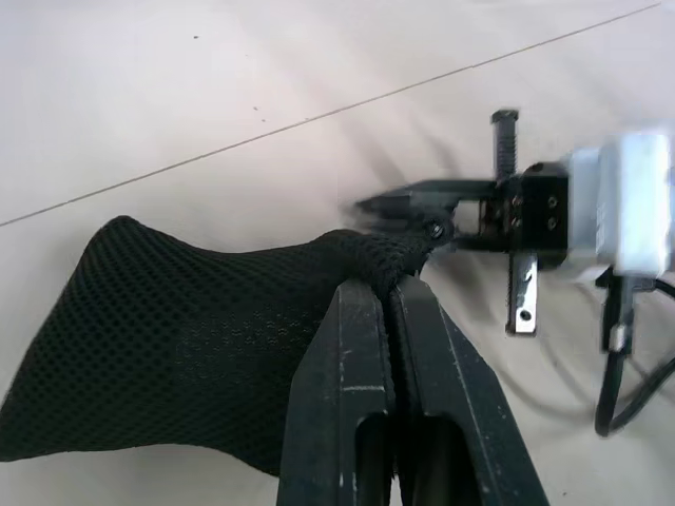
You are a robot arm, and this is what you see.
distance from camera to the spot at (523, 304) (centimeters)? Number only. 18
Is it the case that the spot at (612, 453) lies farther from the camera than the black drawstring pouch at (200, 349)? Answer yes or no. Yes
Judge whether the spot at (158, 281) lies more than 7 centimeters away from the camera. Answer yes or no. Yes
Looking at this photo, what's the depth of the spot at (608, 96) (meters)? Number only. 0.37
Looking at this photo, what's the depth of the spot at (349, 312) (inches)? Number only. 3
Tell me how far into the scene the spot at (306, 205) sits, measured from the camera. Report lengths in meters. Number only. 0.22
